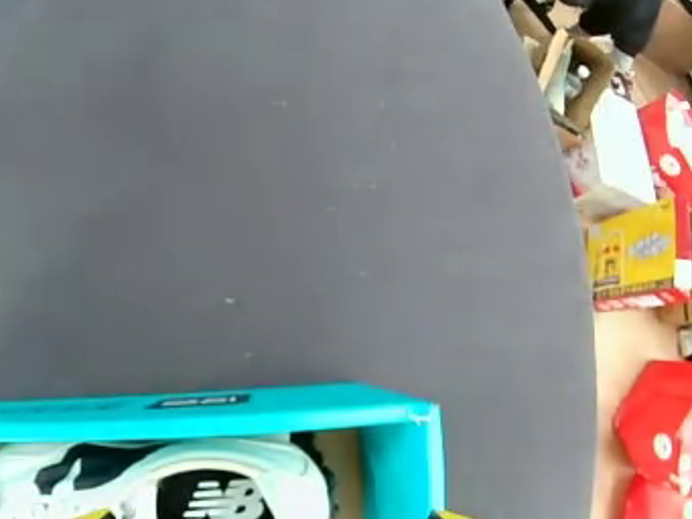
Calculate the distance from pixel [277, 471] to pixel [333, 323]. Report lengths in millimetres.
134 mm.

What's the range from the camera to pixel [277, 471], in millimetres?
194 mm.

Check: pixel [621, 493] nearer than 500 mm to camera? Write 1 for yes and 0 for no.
0

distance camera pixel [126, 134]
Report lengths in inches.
12.5 in.

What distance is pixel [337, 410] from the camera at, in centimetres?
16.4 cm.

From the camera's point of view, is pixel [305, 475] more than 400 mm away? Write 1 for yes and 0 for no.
0

